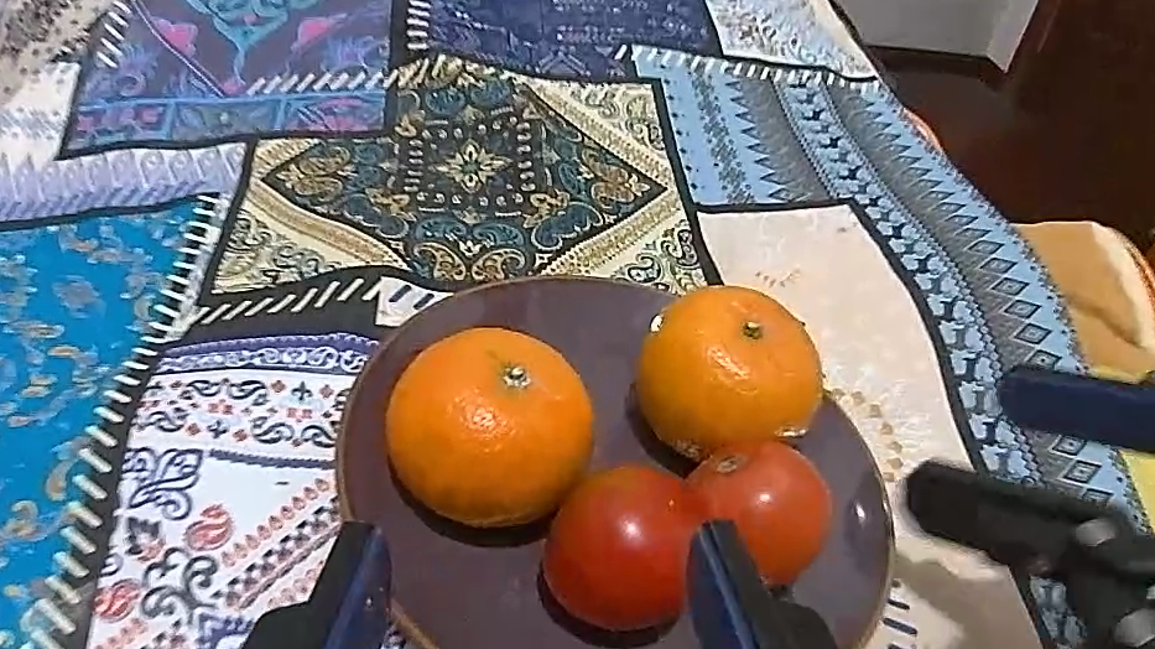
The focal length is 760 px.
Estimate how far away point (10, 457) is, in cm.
22.8
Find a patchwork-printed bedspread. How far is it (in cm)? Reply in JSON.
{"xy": [16, 349], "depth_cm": 27.2}
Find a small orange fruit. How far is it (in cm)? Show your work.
Pixel: (490, 411)
Edge pixels: (385, 427), (592, 427)
Span in the image = 592 − 385 = 207 px
Physical span ≈ 6.2 cm
Depth = focal length × physical span / span in the image = 760 × 6.2 / 207 = 22.8 cm
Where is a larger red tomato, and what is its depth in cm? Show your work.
Pixel: (614, 556)
Edge pixels: (603, 628), (636, 464)
Span in the image = √((636 − 603)² + (628 − 464)²) = 167 px
Physical span ≈ 4.7 cm
Depth = focal length × physical span / span in the image = 760 × 4.7 / 167 = 21.4 cm
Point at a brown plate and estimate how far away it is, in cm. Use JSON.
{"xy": [469, 601], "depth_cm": 21.5}
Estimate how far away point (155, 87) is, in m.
0.39
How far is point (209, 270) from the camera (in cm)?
31.9
